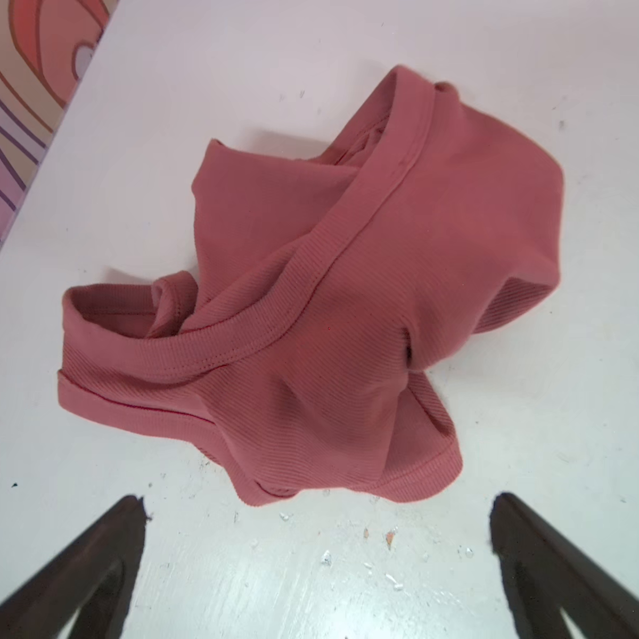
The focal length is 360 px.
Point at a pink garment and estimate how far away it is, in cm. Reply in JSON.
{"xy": [371, 251], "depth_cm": 14.2}
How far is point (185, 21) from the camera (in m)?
0.269
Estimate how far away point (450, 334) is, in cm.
13.0
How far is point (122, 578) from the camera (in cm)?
8.8
